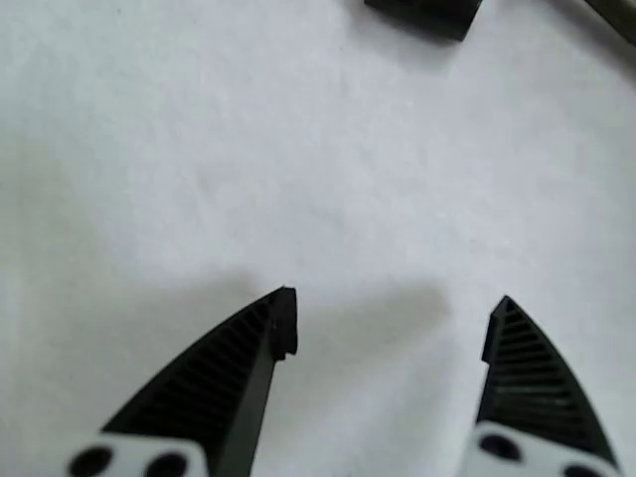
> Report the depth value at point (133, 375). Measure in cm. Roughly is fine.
15 centimetres
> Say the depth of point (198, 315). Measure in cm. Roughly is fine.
15 centimetres
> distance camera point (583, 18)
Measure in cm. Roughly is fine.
14 centimetres
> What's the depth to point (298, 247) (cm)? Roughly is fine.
15 centimetres
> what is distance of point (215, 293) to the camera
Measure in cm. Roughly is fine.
15 centimetres
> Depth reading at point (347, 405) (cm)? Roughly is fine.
14 centimetres
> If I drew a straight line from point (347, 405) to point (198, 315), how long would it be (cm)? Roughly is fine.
6 centimetres
